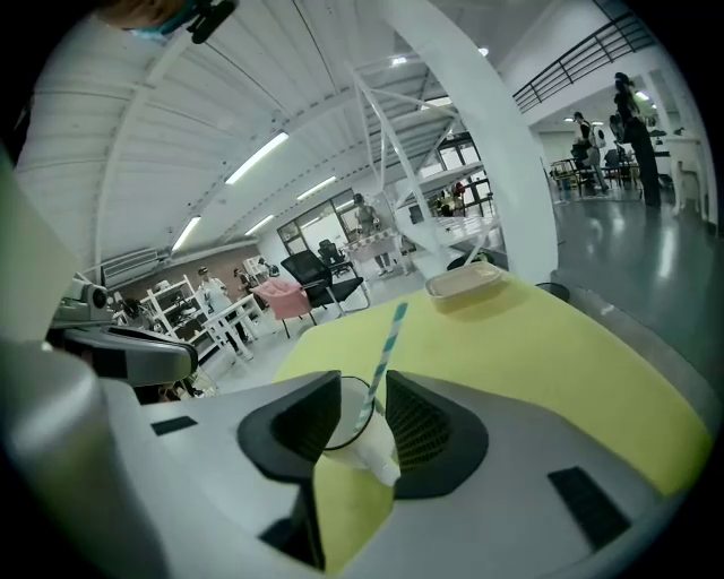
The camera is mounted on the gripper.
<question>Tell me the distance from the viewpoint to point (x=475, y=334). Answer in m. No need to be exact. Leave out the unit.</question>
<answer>0.3</answer>
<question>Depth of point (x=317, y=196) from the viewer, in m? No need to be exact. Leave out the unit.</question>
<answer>4.5</answer>
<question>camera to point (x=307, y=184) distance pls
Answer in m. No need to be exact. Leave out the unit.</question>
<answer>4.0</answer>
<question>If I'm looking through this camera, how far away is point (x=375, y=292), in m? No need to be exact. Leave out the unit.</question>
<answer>2.6</answer>
